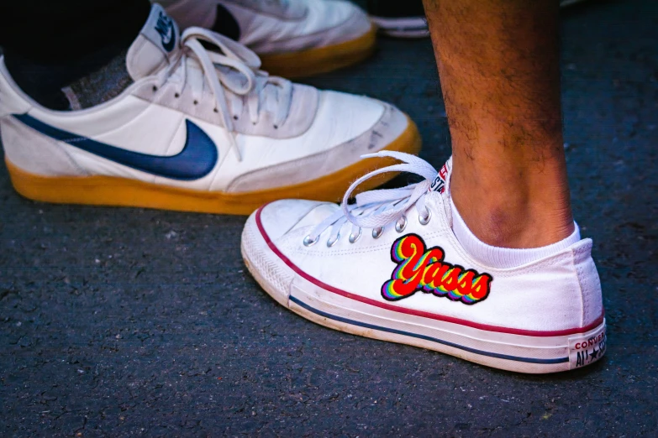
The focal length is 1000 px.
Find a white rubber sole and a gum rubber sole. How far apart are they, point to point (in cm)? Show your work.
White rubber sole: pixel (415, 325), depth ≈ 66.7 cm
Gum rubber sole: pixel (200, 200), depth ≈ 81.8 cm
Offset across the image ≈ 18.5 cm
Depth offset = 81.8 - 66.7 = 15.1 cm
Distance = √(offset across the image² + depth offset²) = √(18.5² + 15.1²) = 23.9 cm
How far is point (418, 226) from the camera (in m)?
0.657
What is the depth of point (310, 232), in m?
0.710
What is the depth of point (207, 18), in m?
0.952
